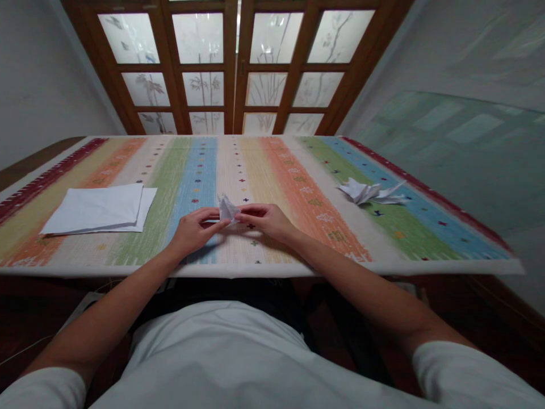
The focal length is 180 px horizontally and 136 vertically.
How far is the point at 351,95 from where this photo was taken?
2.122m

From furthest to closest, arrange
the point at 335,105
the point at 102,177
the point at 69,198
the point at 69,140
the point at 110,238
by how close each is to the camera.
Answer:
the point at 335,105, the point at 69,140, the point at 102,177, the point at 69,198, the point at 110,238

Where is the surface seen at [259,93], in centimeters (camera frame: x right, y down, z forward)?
(-14.2, -152.6, 188.5)

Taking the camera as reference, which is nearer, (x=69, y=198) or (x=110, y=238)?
(x=110, y=238)

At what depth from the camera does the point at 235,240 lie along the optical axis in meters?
0.397

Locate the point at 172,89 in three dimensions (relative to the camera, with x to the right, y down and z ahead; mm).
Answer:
(-1010, -1586, 1625)

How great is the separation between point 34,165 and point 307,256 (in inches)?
41.15

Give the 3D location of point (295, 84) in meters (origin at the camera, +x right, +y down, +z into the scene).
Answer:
(0.197, -1.545, 1.861)

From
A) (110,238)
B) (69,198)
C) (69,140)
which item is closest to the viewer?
(110,238)

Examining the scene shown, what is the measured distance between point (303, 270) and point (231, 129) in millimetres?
2386

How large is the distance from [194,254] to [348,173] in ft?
2.090

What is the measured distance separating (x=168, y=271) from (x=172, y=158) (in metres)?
0.575

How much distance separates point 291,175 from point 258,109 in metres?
1.894

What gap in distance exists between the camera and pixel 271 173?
64.9cm

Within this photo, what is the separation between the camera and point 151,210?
1.336 feet

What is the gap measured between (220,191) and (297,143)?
573 millimetres

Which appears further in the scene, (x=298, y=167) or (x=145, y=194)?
(x=298, y=167)

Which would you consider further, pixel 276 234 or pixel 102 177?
pixel 102 177

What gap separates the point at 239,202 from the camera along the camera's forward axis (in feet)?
1.628

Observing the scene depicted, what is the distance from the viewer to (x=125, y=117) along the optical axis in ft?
5.450

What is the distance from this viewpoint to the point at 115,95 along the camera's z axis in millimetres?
1466

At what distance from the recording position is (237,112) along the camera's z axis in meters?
2.022

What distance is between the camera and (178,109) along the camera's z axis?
1.793 meters
